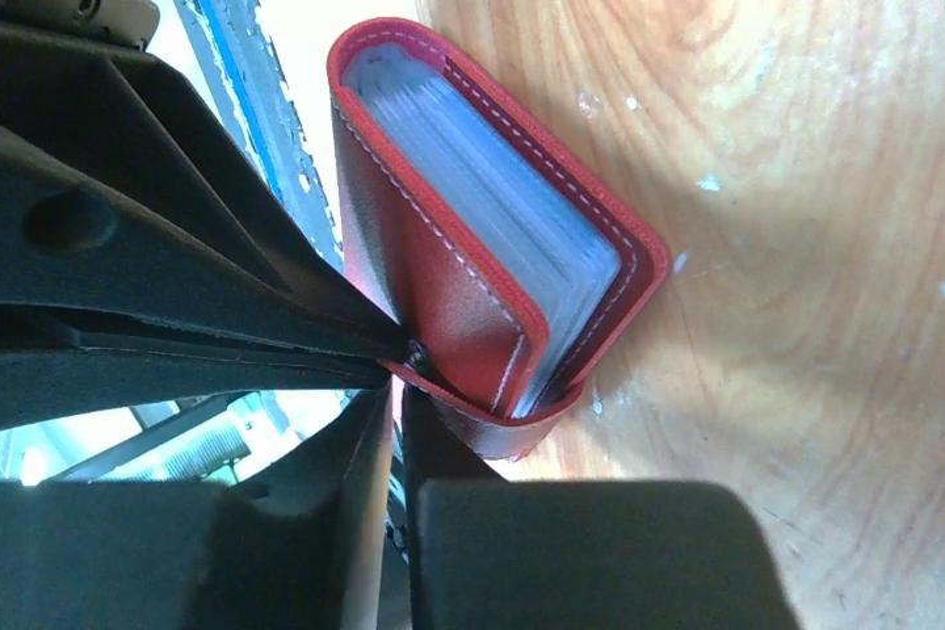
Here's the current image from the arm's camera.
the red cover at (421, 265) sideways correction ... Right: 7mm.
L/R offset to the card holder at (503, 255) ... Right: 19mm.
